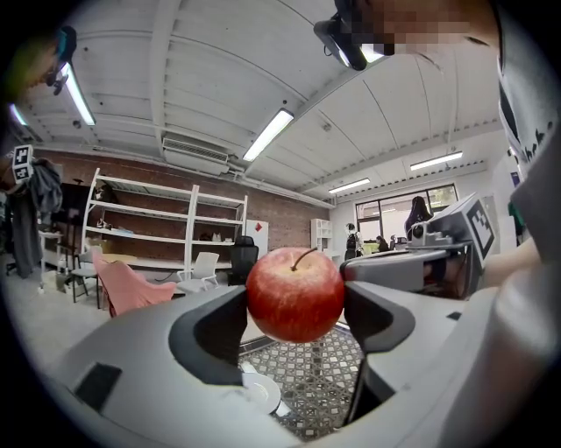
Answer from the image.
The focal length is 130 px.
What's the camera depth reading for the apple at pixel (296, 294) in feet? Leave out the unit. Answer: 0.3
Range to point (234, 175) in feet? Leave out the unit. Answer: 8.6
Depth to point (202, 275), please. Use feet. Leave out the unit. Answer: 5.2
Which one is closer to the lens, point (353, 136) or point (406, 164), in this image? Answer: point (353, 136)
